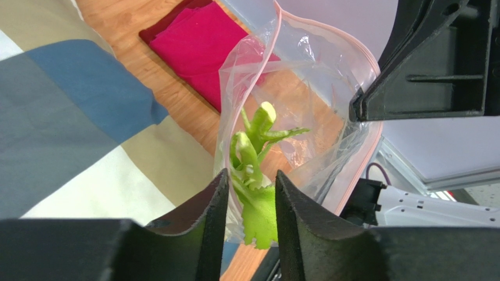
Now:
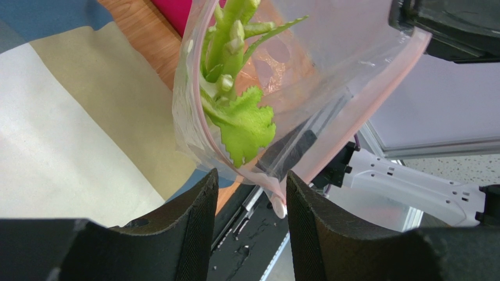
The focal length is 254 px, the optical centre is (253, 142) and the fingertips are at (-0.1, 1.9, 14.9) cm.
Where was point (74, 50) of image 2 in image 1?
[145, 143]
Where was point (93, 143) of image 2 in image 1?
[161, 209]
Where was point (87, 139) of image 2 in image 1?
[157, 207]
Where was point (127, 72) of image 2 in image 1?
[181, 152]
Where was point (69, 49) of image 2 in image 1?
[143, 143]
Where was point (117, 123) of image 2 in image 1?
[176, 192]
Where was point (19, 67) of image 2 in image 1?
[115, 162]
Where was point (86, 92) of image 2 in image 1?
[155, 172]
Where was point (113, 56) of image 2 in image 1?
[171, 142]
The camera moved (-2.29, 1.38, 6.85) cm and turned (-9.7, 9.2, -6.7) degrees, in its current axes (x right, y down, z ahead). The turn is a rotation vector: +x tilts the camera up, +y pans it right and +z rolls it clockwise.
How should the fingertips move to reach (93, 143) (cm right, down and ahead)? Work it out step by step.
Same point in image 1: (161, 209)
Lens distortion: small
Corrected for the turn = (161, 209) rotated by (9.7, -9.2, 6.7) degrees = (110, 154)
Shift in x = 110 - 93 = 17 px
Pixels from centre = 110 - 253 = -143 px
Depth = (focal length * move right - pixels from centre * move ahead) / shift = (254 * (-2.29) - (-143) * 6.85) / 17 = (-581.66 - (-979.55)) / 17 = 397.89 / 17 = 23.4 cm
Right of the camera ~ -14.9 cm
Down from the camera ~ 0.0 cm
Offset = (right, down, depth) - fingertips = (-14.9, 0.0, 23.4) - (-0.1, 1.9, 14.9) = (-14.8, -1.9, 8.5) cm
If I closed now, would that point be between the fingertips? no
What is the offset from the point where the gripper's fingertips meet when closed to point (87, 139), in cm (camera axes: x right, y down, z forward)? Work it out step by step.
Same point in image 1: (157, 207)
Lens distortion: small
Corrected for the turn = (157, 207) rotated by (9.7, -9.2, 6.7) degrees = (105, 151)
Shift in x = 105 - 87 = 18 px
Pixels from centre = 105 - 253 = -148 px
Depth = (focal length * move right - pixels from centre * move ahead) / shift = (254 * (-2.29) - (-148) * 6.85) / 18 = (-581.66 - (-1013.8)) / 18 = 432.14 / 18 = 24.0 cm
Right of the camera = (x - centre x) * depth / focal length = (87 - 253) * 24.0 / 254 = -15.7 cm
Down from the camera = (y - centre y) * depth / focal length = (139 - 142) * 24.0 / 254 = -0.3 cm
Offset = (right, down, depth) - fingertips = (-15.7, -0.3, 24.0) - (-0.1, 1.9, 14.9) = (-15.6, -2.2, 9.1) cm
If I closed now, would that point be between the fingertips? no
